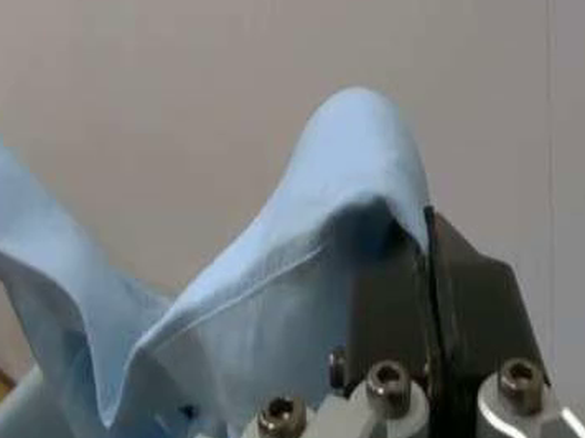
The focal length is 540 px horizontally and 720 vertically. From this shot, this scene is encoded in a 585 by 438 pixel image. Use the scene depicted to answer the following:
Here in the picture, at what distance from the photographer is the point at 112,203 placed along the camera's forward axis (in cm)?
156.5

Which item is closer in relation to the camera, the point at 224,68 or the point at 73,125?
the point at 224,68

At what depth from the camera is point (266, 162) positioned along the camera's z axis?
106.6cm

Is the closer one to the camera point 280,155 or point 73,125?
point 280,155

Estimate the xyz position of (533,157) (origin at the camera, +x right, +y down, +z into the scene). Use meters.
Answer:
(0.313, -0.061, 0.667)

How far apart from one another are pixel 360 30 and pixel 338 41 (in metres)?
0.047

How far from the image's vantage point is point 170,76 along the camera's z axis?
122.5cm

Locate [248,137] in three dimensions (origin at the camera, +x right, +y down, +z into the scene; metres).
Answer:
(-0.083, -0.120, 1.087)

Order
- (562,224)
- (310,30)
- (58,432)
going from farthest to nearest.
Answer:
(58,432) → (310,30) → (562,224)

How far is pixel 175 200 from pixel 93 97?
350 millimetres

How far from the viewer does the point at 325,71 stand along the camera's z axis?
2.955 feet

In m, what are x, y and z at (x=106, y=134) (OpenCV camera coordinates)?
(-0.479, -0.165, 1.492)

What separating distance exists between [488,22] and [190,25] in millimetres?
654

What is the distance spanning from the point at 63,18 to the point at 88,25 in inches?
5.17

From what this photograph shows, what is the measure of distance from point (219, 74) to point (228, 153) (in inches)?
4.78

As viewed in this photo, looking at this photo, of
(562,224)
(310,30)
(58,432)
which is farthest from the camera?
(58,432)

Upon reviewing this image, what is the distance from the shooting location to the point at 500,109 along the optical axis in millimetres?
687

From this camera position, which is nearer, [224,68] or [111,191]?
[224,68]

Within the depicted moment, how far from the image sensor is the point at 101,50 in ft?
4.591

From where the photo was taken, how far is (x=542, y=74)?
25.00 inches

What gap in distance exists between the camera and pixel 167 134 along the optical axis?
1290 millimetres

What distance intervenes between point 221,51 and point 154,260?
0.576m

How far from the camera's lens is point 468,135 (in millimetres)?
732
